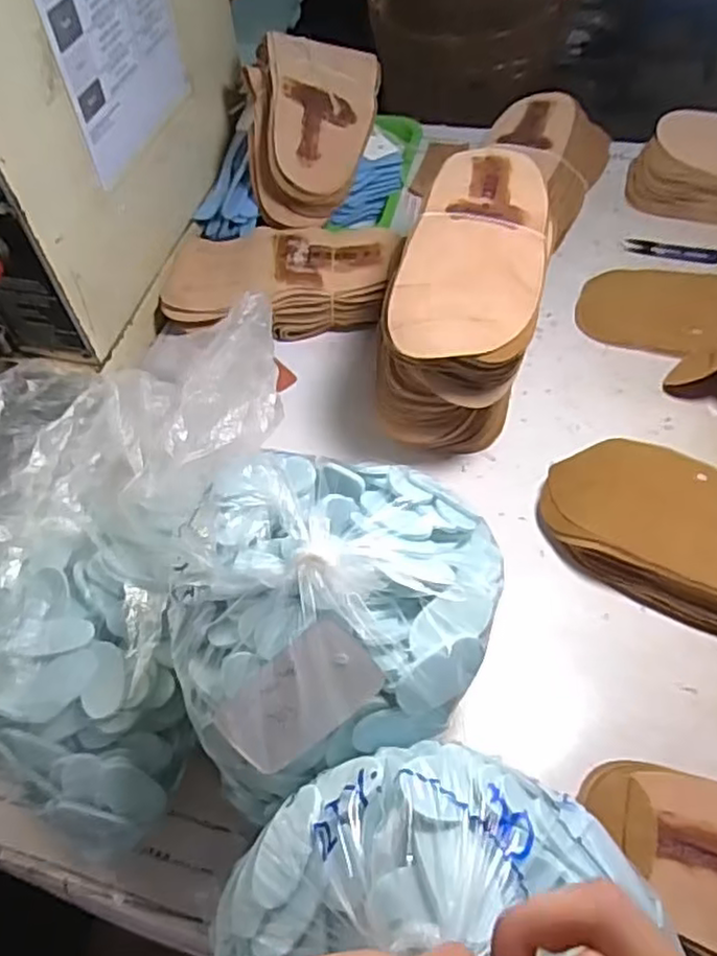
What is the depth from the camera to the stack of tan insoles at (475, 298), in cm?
67.1
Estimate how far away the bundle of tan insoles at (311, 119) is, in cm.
78.7
